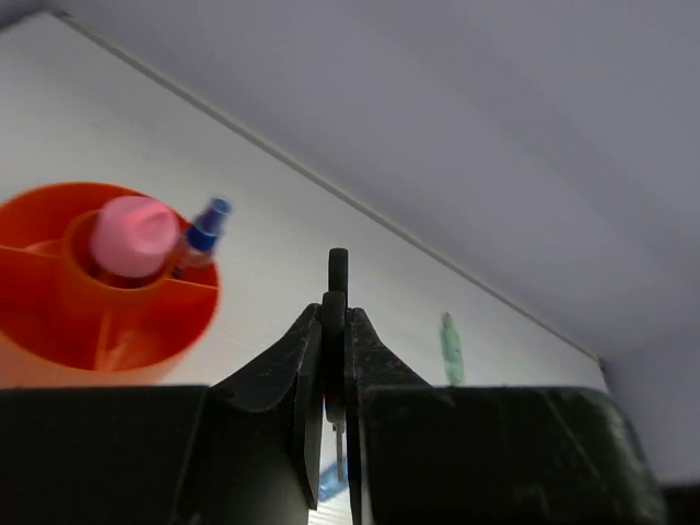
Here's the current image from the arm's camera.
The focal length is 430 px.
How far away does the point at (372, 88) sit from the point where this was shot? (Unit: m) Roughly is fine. The distance from the camera to the point at (372, 88) is 0.56 m.
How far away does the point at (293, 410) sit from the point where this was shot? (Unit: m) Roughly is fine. The distance from the camera to the point at (293, 410) is 0.07 m.
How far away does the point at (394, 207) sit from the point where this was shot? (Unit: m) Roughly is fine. The distance from the camera to the point at (394, 207) is 0.70 m.
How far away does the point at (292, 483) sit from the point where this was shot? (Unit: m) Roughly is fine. The distance from the camera to the point at (292, 483) is 0.07 m.
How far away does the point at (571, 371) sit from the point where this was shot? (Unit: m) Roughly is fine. The distance from the camera to the point at (571, 371) is 0.78 m.
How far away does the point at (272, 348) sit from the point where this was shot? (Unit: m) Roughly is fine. The distance from the camera to the point at (272, 348) is 0.10 m.
